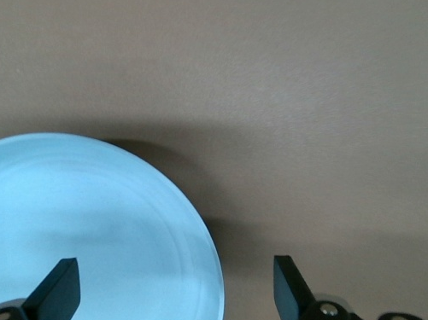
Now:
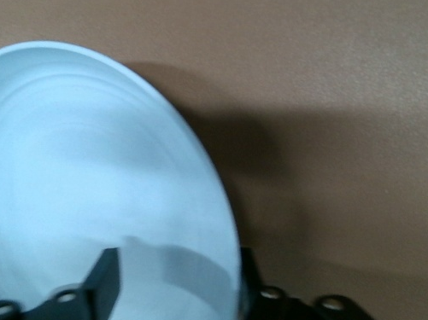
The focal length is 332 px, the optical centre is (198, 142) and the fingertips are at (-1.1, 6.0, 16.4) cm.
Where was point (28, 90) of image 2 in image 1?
[9, 170]
